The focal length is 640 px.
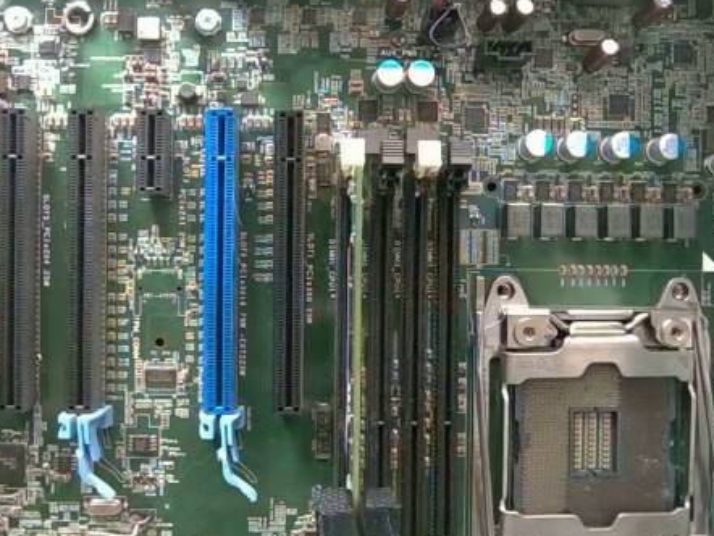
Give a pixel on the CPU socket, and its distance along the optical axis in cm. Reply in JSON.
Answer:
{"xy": [600, 423], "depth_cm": 20.4}

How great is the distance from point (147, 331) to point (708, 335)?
0.582ft

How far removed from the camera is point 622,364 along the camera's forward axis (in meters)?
0.199

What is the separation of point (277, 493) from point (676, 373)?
12.9 centimetres

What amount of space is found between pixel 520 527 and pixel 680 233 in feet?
0.341

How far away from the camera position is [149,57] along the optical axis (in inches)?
7.68

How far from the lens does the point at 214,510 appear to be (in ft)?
0.643

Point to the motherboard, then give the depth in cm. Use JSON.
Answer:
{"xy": [293, 55], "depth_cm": 19.9}

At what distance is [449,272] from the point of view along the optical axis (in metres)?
0.200

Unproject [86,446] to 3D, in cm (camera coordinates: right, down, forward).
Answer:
(-7.9, 5.2, 18.1)

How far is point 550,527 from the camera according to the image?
0.653 feet

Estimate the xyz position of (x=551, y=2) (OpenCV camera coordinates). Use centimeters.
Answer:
(6.2, -8.5, 20.5)

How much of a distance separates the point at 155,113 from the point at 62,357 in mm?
81

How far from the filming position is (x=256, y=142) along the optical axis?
0.198 m

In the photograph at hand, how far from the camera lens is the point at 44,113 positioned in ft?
0.631

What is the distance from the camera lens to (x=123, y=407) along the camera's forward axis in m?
0.194

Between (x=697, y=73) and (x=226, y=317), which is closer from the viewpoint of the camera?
(x=226, y=317)
